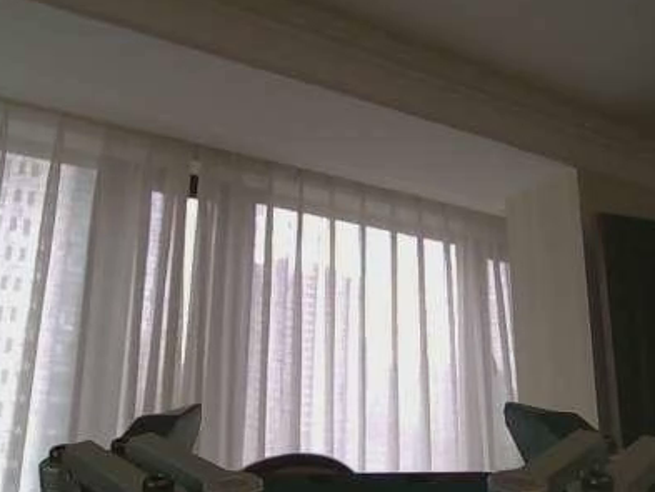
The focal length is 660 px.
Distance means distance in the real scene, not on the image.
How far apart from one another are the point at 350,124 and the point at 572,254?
1039mm

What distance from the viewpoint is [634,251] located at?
2514 millimetres

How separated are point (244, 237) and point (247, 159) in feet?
1.217

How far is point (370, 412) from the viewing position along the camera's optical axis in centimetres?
297.4

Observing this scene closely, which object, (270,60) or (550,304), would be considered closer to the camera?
(270,60)

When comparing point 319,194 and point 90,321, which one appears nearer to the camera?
point 90,321

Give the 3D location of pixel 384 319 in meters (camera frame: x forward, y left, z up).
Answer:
(3.139, -0.274, -0.351)

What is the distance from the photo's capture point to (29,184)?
8.096 feet

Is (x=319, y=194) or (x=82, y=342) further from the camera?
(x=319, y=194)

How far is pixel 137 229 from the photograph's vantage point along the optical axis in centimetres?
264.0

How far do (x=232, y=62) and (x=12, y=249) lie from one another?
109.4cm

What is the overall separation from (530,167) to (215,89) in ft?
4.319

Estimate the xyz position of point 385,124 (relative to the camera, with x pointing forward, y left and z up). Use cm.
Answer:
(239.5, -21.4, 43.9)

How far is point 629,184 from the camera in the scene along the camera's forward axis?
111.97 inches

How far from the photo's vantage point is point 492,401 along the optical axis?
10.812ft

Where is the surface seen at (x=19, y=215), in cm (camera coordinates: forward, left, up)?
(242.2, 113.8, 11.1)

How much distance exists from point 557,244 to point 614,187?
0.362 m

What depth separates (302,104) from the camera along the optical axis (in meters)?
2.271

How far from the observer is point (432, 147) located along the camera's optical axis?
2.574 metres

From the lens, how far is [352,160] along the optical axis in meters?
2.780

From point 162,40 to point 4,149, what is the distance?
92.7 centimetres
